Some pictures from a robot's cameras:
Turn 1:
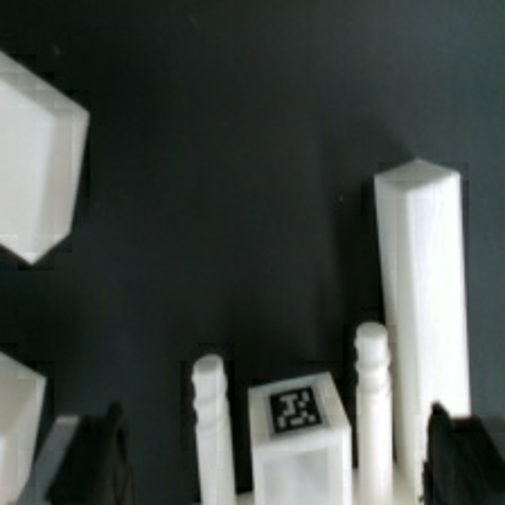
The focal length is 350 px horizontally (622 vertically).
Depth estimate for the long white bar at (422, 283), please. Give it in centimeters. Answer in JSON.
{"value_cm": 13.4}
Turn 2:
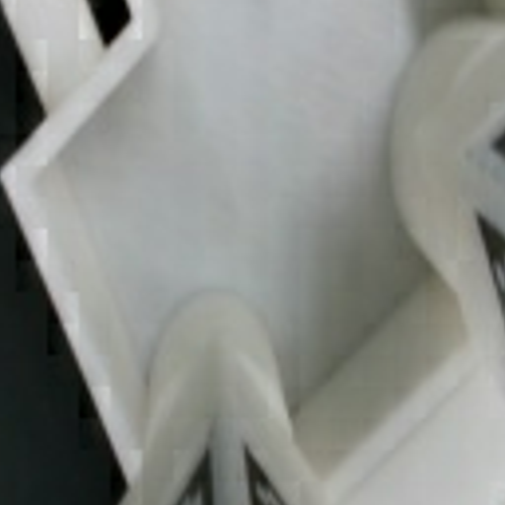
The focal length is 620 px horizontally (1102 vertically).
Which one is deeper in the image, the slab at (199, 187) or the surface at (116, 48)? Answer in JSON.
{"value": "slab at (199, 187)"}
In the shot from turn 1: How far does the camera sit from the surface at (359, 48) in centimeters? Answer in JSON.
{"value_cm": 15.2}
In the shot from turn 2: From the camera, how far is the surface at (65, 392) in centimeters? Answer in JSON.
{"value_cm": 15.4}
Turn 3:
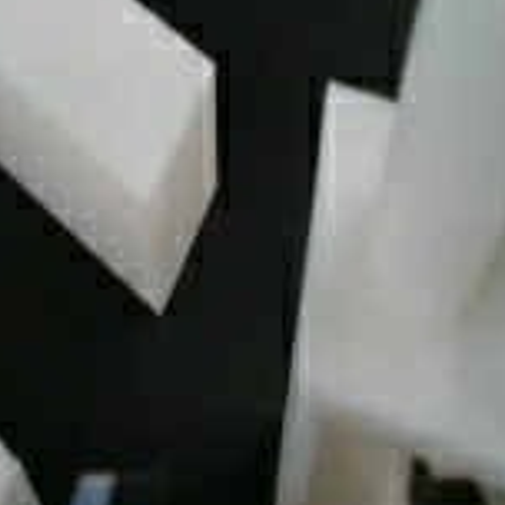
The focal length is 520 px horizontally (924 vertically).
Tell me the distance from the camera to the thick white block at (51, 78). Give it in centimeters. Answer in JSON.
{"value_cm": 13.3}
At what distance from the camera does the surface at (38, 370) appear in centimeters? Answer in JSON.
{"value_cm": 13.8}
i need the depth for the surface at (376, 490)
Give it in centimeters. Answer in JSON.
{"value_cm": 12.8}
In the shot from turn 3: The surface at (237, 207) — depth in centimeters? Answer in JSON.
{"value_cm": 15.7}
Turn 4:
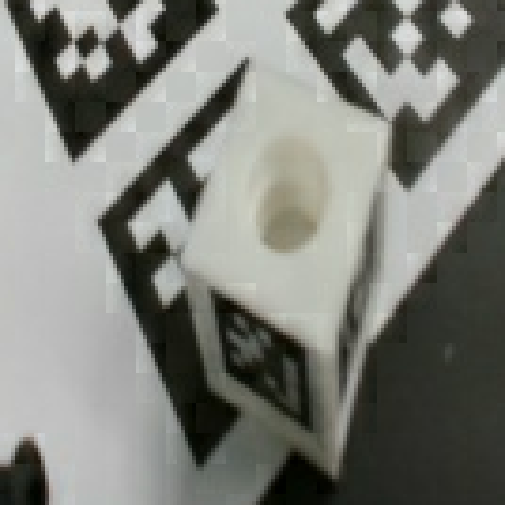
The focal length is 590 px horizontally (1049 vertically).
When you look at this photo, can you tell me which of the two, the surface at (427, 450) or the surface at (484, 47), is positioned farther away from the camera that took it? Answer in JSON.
{"value": "surface at (484, 47)"}
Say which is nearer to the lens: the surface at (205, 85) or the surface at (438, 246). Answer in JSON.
{"value": "surface at (438, 246)"}
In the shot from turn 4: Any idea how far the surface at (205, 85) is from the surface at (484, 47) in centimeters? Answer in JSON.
{"value_cm": 7.5}
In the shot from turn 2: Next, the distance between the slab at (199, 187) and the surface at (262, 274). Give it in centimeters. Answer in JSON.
{"value_cm": 2.0}
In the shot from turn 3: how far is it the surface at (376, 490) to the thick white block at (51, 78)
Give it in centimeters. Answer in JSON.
{"value_cm": 9.9}
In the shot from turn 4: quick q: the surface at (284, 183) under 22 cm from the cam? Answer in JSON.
{"value": true}
